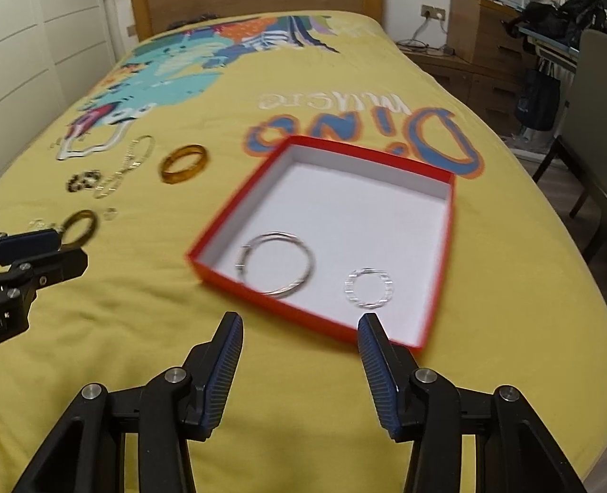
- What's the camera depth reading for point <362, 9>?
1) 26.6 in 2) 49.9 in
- 2) 49.9 in
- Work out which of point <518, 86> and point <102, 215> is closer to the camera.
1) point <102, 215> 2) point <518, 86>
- 1) point <102, 215>
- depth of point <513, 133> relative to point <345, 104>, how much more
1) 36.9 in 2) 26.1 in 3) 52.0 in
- 1) 36.9 in
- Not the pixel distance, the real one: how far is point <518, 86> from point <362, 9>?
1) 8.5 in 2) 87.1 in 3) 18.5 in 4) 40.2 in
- 4) 40.2 in
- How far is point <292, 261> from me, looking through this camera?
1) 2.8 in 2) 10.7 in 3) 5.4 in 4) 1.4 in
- 2) 10.7 in
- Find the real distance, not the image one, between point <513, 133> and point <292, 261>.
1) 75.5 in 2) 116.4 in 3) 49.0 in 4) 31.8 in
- 1) 75.5 in
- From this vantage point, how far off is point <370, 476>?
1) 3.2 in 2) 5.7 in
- 2) 5.7 in
